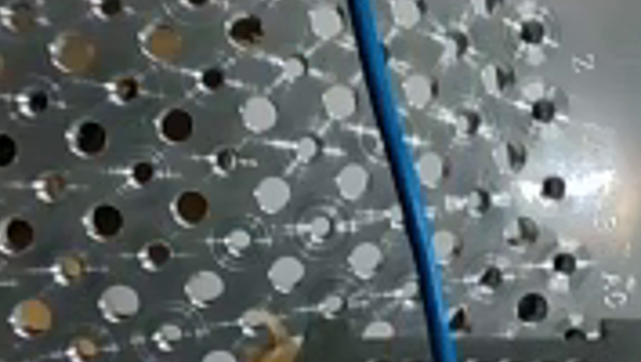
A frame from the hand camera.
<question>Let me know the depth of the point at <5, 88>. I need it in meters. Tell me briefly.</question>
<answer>The point at <5, 88> sits 0.266 m from the camera.</answer>
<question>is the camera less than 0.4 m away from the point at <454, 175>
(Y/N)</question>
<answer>Y</answer>
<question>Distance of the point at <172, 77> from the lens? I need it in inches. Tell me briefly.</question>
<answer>The point at <172, 77> lies at roughly 10.5 in from the camera.</answer>
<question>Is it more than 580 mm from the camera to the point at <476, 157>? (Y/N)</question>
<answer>N</answer>
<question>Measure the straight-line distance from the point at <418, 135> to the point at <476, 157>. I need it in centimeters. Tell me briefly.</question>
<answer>As the crow flies, the point at <418, 135> to the point at <476, 157> is 1.6 cm.</answer>
